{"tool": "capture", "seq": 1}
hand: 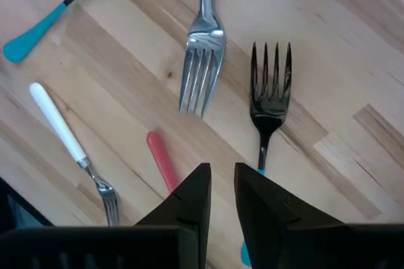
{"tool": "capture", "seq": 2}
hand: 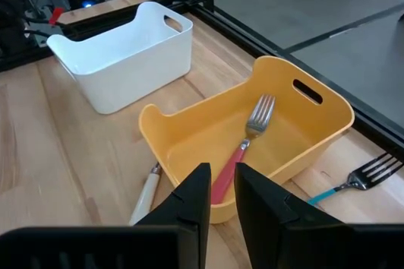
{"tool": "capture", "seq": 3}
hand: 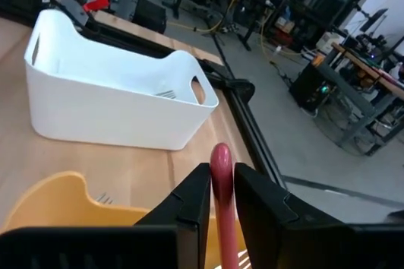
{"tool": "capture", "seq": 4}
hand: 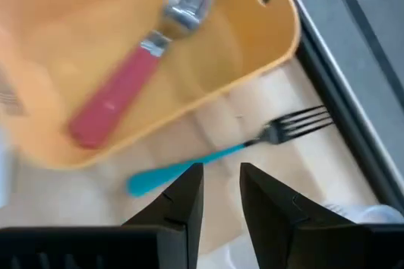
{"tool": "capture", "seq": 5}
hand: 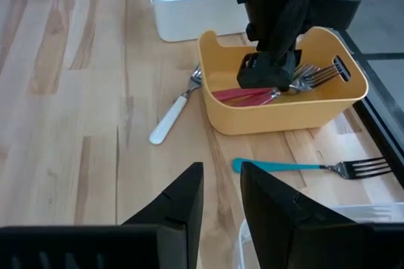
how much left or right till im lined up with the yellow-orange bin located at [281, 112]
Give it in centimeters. Right 8.0 centimeters
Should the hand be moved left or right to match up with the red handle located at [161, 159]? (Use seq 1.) Left
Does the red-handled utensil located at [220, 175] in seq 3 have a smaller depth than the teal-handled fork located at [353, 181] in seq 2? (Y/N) Y
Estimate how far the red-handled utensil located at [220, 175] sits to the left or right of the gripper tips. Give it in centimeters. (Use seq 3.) Left 0.4 centimeters
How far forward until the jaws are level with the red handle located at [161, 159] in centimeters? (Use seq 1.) 9.2 centimeters
